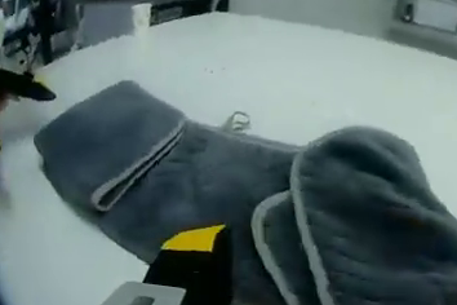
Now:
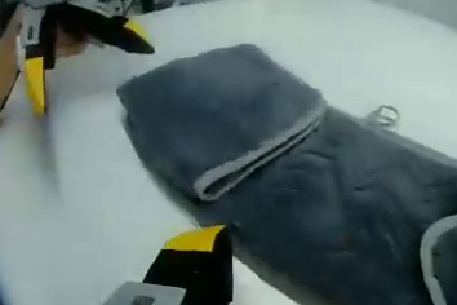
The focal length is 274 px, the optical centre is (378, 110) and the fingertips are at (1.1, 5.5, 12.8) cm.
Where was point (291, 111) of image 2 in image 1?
[158, 131]
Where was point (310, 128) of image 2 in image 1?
[173, 142]
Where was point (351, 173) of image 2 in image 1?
[203, 172]
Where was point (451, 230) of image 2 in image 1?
[280, 204]
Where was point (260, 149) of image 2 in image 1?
[135, 165]
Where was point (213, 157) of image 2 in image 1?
[103, 177]
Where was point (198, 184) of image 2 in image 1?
[93, 199]
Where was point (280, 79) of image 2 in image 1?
[150, 106]
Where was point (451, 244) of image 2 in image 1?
[280, 215]
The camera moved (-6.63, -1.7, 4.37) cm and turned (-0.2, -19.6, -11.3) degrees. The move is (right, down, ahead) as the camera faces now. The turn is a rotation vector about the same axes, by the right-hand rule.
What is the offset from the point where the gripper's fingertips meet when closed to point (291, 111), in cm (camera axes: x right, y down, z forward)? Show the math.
Match in image 1: (158, 131)
Lens distortion: too large to triangulate
Depth by eye ≈ 24.0 cm
Right of the camera ≈ -8.0 cm
Down from the camera ≈ 0.2 cm
From the fingertips = (right, down, depth) - fingertips = (-8.0, 0.2, 24.0) - (1.1, 5.5, 12.8) = (-9.1, -5.3, 11.2) cm
Would closing now pinch that exact spot? no
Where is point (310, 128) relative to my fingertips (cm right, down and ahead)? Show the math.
Match in image 1: (173, 142)
Lens distortion: too large to triangulate
Depth by eye ≈ 23.1 cm
Right of the camera ≈ -5.9 cm
Down from the camera ≈ 1.6 cm
From the fingertips = (right, down, depth) - fingertips = (-5.9, 1.6, 23.1) - (1.1, 5.5, 12.8) = (-7.0, -3.9, 10.3) cm
Would closing now pinch that exact spot? no
